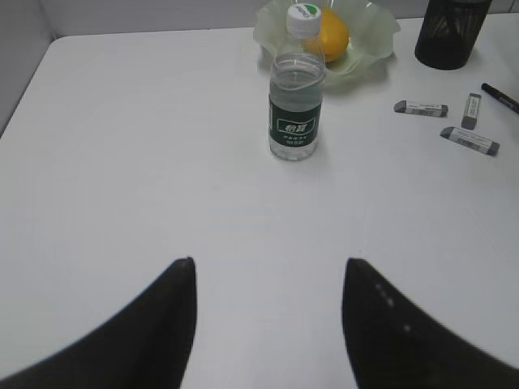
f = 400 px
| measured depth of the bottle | 411 millimetres |
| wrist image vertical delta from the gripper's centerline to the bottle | up: 7 millimetres |
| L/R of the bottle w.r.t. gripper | right |
